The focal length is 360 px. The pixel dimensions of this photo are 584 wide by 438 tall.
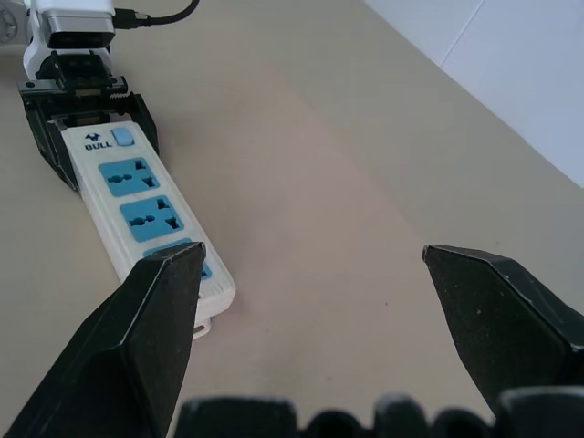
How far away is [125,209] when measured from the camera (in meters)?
0.233

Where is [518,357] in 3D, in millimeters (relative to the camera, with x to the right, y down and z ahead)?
(43, 26, 66)

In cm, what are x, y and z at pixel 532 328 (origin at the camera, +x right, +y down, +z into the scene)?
(4.3, 1.9, 6.2)

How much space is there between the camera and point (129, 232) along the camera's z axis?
0.224m

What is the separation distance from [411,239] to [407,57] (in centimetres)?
36.1

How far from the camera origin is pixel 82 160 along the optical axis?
24.7 centimetres

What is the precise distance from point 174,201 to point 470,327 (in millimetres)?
210

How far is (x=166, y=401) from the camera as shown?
70mm

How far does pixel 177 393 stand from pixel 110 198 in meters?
0.190

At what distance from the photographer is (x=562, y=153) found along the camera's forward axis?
499 mm

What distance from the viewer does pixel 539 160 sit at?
52.1 centimetres

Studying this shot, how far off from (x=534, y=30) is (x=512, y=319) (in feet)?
1.853

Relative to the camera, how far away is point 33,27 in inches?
10.48

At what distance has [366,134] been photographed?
0.436 m

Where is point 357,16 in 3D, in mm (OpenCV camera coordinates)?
(119, -340, 606)

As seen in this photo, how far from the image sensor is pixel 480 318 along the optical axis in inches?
3.02

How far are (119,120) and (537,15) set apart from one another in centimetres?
52.7

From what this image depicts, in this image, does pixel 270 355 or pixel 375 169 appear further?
pixel 375 169

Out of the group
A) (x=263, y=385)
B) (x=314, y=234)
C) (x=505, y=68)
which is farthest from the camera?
(x=505, y=68)

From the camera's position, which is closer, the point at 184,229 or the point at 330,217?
the point at 184,229

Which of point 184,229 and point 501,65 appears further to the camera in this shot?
point 501,65

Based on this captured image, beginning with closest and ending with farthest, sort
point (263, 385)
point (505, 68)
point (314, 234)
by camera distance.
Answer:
point (263, 385) → point (314, 234) → point (505, 68)

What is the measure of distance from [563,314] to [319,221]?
0.280 m
